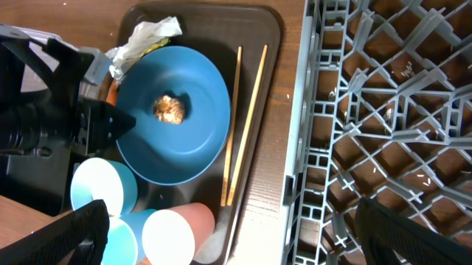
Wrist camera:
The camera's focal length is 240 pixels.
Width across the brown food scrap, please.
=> Approximately 39 millimetres.
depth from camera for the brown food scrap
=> Around 369 millimetres.
